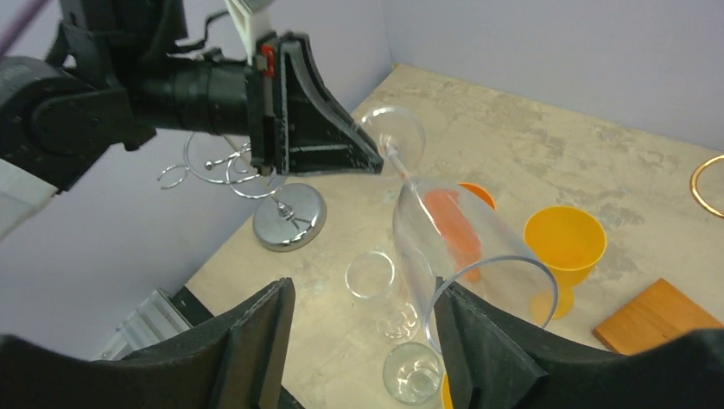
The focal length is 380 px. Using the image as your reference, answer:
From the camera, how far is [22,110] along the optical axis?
0.21m

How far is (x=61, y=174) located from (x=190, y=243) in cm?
51.1

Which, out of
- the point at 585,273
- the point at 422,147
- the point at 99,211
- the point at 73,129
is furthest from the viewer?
the point at 99,211

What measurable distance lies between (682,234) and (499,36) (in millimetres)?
452

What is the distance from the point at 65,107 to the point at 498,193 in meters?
0.59

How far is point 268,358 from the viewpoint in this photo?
112 millimetres

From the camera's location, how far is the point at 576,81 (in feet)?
2.19

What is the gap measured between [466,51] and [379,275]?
56.7 centimetres

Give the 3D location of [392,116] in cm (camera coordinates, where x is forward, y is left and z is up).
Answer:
(31.2, -2.6, 7.3)

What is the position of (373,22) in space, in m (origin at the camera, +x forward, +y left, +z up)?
(0.845, -0.026, 0.410)

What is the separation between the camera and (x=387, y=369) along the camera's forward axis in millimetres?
528

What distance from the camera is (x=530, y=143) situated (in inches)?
27.25

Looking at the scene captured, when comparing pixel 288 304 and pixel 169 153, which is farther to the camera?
pixel 169 153

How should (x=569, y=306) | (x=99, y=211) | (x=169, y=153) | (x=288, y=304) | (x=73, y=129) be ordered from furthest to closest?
(x=169, y=153)
(x=99, y=211)
(x=569, y=306)
(x=73, y=129)
(x=288, y=304)

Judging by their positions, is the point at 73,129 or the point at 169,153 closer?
the point at 73,129

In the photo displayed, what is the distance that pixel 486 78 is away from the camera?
31.30 inches

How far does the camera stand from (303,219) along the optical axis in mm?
705

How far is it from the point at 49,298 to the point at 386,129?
59.5 centimetres

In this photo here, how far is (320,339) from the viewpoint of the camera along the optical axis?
0.58m

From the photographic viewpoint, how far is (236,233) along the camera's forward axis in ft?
2.47

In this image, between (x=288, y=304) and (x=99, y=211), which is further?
(x=99, y=211)

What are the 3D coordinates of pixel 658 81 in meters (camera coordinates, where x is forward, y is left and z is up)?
(0.580, -0.469, 0.194)

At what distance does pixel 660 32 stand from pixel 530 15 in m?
0.20
